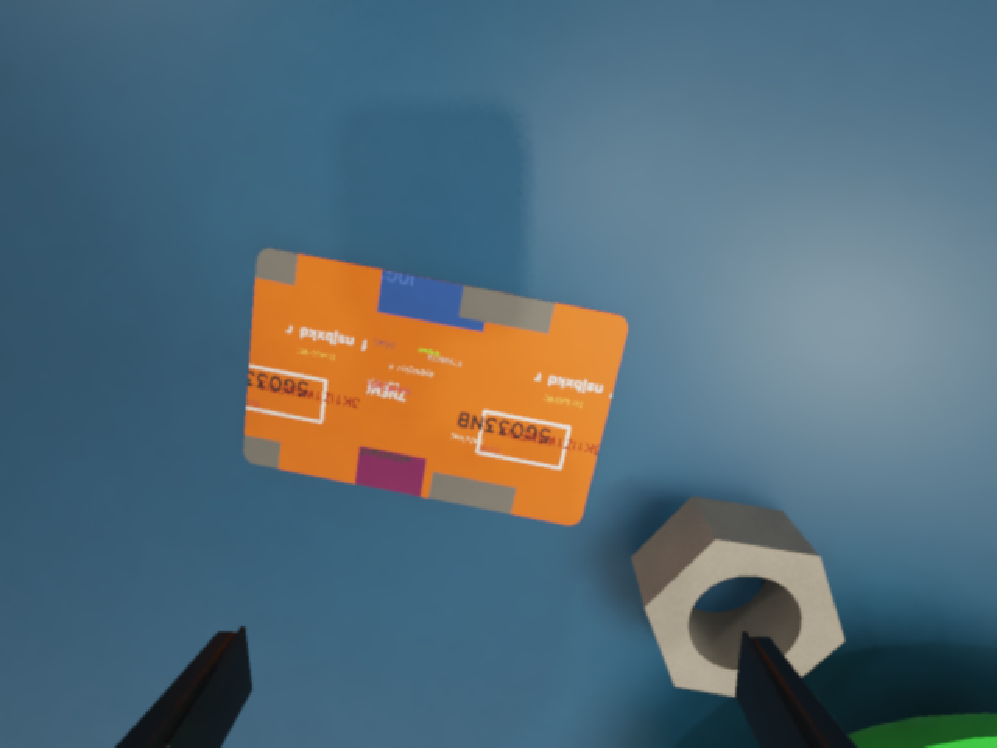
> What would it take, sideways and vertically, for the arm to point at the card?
Shift 0.02 m to the left and 0.02 m up.
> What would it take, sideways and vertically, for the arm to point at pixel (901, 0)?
Shift 0.08 m to the right and 0.10 m up.
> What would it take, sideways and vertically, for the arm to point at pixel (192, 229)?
Shift 0.07 m to the left and 0.06 m up.
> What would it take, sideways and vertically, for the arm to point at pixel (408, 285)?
Shift 0.02 m to the left and 0.05 m up.
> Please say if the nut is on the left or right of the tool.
The answer is right.
